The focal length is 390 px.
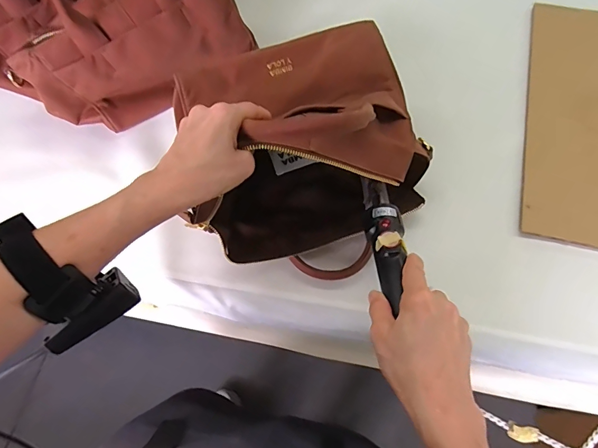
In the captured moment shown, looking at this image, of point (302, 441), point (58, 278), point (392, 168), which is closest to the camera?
point (58, 278)

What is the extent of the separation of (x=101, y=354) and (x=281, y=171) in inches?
44.76

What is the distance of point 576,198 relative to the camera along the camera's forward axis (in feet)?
1.546

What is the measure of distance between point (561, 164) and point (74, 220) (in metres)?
0.538

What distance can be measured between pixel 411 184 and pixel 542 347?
22.0 cm

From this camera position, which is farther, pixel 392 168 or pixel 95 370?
pixel 95 370

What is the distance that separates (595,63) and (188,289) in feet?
2.080

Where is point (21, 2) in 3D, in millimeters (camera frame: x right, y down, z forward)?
(-335, -267, 473)

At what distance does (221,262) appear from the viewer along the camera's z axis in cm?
45.6

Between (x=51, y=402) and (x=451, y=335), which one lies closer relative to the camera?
(x=451, y=335)

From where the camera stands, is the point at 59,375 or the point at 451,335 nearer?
the point at 451,335

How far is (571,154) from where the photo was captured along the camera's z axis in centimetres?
49.8

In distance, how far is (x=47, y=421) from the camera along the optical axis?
1223mm

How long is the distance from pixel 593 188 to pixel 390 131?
286 mm

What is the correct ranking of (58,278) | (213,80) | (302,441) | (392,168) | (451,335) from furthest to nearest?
(302,441), (213,80), (392,168), (451,335), (58,278)

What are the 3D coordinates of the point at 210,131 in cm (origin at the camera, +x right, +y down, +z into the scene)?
(-6.9, -7.2, 30.4)

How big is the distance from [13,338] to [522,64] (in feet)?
2.200

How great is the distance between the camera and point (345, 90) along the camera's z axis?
1.463 feet

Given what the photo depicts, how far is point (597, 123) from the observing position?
20.39 inches

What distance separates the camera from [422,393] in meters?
0.254

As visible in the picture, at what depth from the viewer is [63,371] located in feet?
4.090

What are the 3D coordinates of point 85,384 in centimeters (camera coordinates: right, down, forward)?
(-69.5, 52.1, 127.4)

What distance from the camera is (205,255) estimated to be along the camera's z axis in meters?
0.460
